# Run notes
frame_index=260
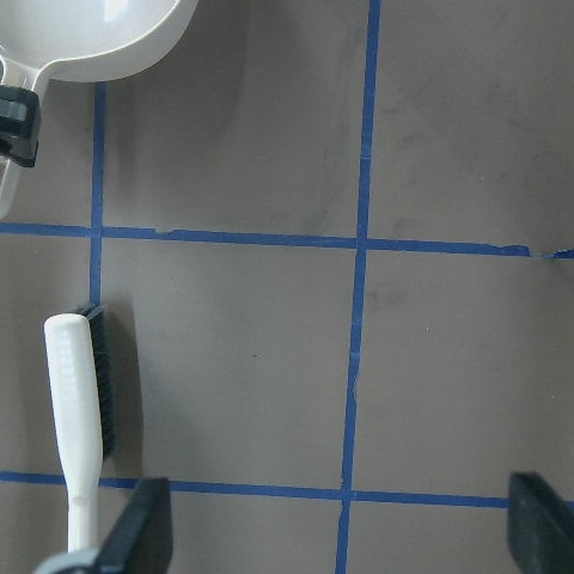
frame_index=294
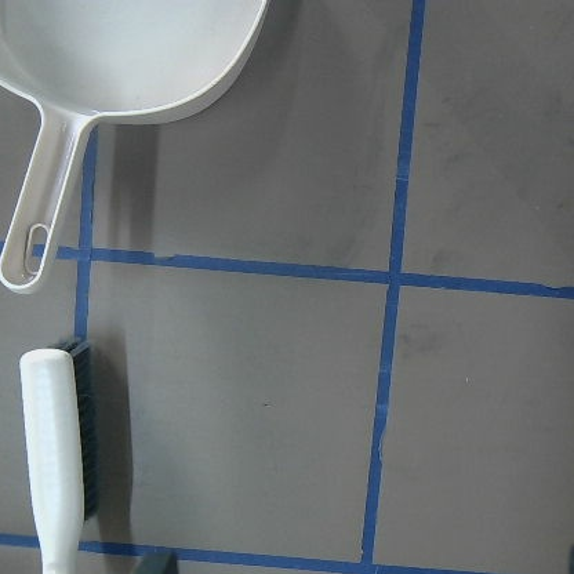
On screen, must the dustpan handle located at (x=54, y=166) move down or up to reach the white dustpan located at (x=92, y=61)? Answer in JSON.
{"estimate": "up"}

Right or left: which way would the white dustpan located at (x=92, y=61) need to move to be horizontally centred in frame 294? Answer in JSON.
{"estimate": "right"}

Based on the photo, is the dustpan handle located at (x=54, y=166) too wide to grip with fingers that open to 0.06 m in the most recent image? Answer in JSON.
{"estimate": false}

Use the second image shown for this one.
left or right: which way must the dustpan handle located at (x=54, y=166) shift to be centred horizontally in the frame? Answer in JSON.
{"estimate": "right"}

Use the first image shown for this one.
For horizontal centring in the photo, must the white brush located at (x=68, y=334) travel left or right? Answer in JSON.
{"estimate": "right"}

